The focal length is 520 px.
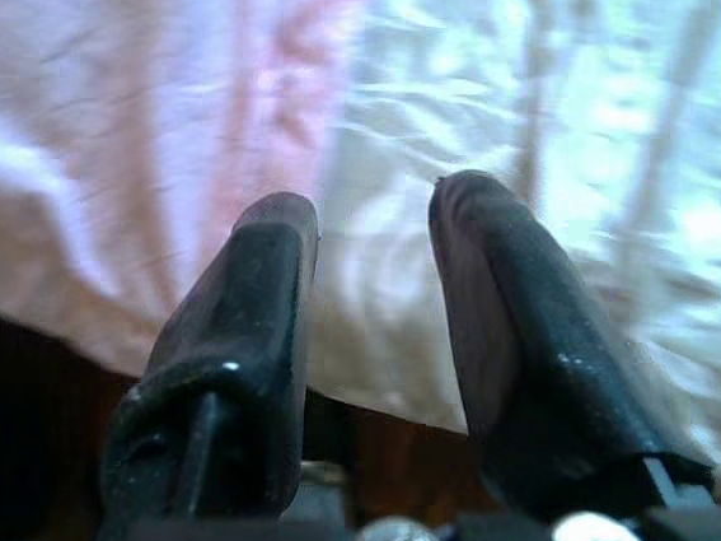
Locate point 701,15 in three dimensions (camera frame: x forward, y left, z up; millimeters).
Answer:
(297, -199, 149)

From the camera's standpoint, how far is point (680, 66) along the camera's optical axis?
294 mm

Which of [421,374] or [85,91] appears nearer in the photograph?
[85,91]

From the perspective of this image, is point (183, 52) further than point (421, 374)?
No

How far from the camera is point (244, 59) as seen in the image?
26.9cm

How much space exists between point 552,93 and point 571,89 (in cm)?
1.2

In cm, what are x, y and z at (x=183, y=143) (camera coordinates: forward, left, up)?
(26.2, 9.1, 6.5)

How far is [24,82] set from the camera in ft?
0.822

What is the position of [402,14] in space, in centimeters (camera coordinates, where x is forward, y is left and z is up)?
(29.1, -2.4, 14.6)

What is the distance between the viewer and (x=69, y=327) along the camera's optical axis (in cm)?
28.7

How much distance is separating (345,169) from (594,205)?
5.58 inches

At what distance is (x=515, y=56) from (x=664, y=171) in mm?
108

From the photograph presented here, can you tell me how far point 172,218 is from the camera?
0.264 m

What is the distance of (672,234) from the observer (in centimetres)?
28.9

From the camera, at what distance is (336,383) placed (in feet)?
1.008

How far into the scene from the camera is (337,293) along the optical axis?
0.283 metres

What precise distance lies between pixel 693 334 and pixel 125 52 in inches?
13.44

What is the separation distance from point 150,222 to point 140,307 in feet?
0.153

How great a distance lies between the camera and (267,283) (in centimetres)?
6.5

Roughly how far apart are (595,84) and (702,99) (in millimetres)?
64

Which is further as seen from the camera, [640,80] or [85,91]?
[640,80]
